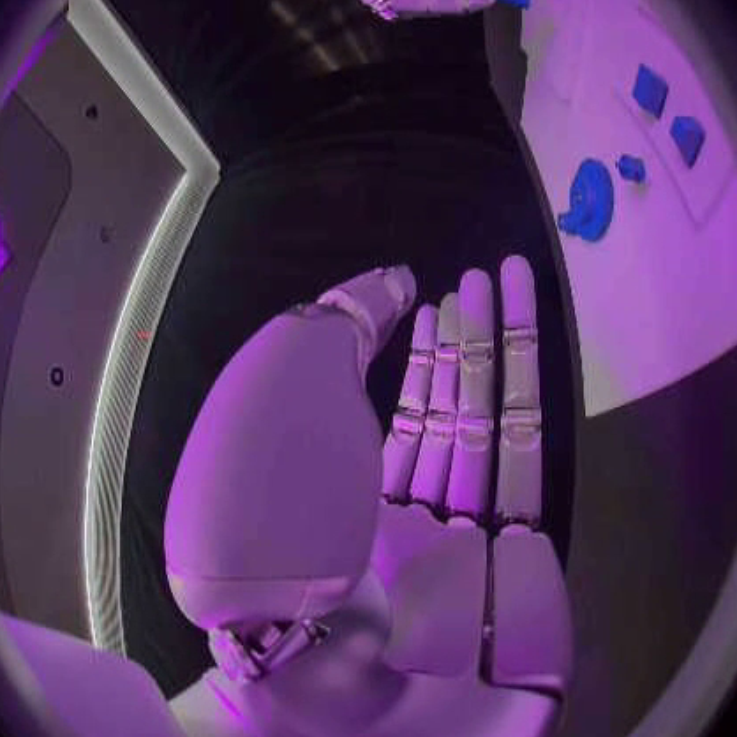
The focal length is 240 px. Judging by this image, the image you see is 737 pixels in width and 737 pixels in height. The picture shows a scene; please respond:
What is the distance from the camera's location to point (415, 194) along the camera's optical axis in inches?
27.85

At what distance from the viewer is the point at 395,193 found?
730 millimetres

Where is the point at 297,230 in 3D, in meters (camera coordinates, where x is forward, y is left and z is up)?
(0.817, 0.269, 0.420)

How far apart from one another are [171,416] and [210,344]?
0.339 metres

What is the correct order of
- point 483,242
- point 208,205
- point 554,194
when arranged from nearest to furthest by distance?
point 554,194 → point 483,242 → point 208,205

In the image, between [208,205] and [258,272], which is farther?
[208,205]

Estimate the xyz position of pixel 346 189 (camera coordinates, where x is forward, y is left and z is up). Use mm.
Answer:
(794, 79, 538)

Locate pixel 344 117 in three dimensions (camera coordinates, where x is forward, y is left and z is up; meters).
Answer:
(0.898, 0.105, 0.969)

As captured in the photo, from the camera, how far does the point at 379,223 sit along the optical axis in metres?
0.721

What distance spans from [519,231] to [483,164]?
0.256 meters

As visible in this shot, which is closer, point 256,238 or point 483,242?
point 483,242

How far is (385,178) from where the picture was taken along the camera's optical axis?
75.5 centimetres

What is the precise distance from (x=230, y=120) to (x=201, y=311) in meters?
0.931

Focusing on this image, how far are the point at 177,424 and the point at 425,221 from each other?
1149 millimetres

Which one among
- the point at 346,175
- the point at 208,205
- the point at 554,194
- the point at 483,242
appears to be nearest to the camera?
the point at 554,194

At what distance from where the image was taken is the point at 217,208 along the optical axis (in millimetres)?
1054

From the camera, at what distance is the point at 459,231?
0.639 metres

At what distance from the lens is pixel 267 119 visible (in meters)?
0.953

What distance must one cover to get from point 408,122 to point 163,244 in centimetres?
136.3

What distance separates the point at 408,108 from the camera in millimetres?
793

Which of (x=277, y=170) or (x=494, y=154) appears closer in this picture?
(x=494, y=154)

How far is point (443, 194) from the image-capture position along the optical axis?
679mm

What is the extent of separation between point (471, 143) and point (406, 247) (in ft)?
1.521
